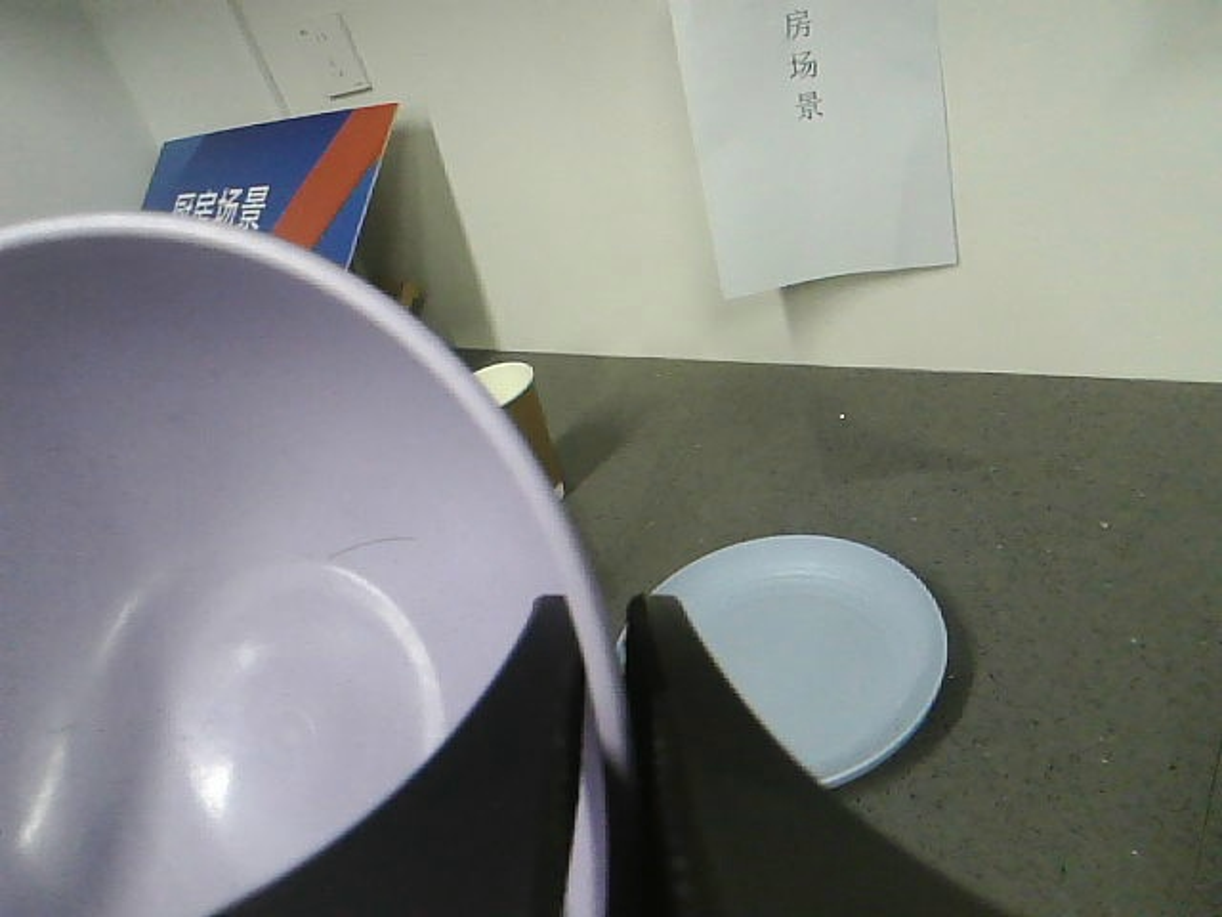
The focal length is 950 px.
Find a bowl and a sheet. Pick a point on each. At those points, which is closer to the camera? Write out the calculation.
Bowl: at (249, 633), depth ~ 17.2 cm
Sheet: at (812, 142), depth ~ 80.4 cm
Compare the depths: 17.2 < 80.4
Answer: bowl
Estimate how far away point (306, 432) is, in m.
0.159
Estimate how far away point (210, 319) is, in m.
0.143
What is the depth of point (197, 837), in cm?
16.3
